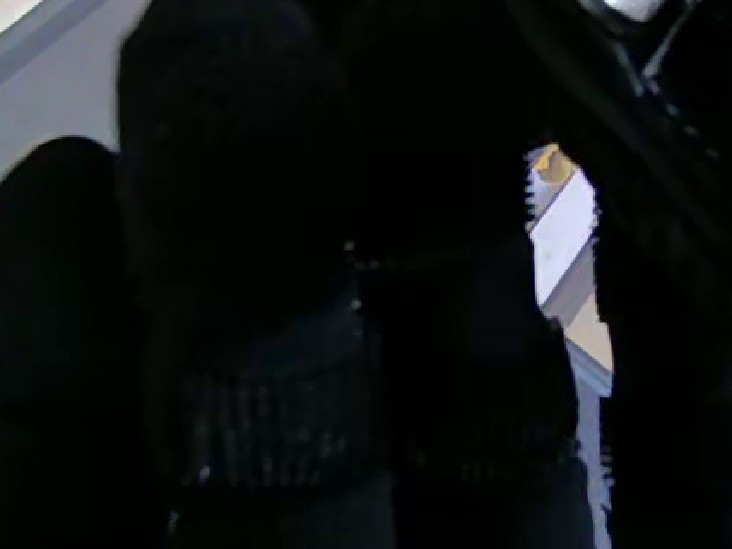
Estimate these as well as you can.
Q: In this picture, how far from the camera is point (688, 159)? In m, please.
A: Somewhere near 0.090 m.
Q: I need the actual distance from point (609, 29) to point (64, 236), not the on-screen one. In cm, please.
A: Estimated: 5.9 cm.
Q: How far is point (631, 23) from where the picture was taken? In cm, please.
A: Its depth is about 9.3 cm.
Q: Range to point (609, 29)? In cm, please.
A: Close to 9.3 cm.
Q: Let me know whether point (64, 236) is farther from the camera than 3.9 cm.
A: Yep
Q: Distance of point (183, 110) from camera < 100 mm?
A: Yep
